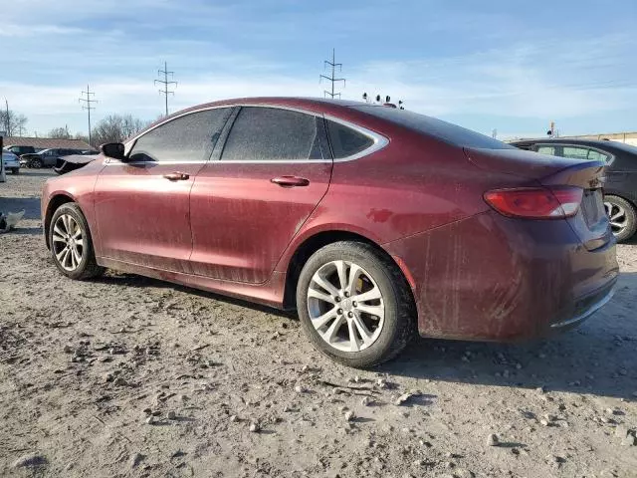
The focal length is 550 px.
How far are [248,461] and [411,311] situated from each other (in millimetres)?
1286

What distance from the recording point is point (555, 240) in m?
2.82

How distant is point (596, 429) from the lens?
264cm

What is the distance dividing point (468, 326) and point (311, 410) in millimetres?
948

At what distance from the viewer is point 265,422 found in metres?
2.62

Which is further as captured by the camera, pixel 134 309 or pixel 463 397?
pixel 134 309

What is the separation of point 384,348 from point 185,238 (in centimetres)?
178

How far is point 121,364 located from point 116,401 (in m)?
0.50

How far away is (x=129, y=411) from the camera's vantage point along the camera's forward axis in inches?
106

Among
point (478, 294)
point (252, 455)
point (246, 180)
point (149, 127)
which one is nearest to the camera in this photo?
point (252, 455)

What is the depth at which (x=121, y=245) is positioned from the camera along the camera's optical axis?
4.62 meters

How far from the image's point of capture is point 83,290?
191 inches

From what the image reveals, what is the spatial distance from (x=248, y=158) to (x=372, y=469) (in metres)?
2.32

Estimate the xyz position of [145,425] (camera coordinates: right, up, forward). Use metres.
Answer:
(-0.80, -0.86, 2.55)

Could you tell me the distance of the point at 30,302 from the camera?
443 centimetres

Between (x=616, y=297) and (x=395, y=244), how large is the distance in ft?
9.70

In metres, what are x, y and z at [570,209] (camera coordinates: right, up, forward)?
(1.34, 0.16, 2.93)

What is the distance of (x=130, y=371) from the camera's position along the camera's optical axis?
3.15 m

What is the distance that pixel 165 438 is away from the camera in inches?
96.6

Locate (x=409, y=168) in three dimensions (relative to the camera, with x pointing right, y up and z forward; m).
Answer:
(0.51, 0.40, 3.12)

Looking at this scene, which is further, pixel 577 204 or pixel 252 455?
pixel 577 204

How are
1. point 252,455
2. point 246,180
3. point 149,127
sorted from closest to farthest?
point 252,455
point 246,180
point 149,127
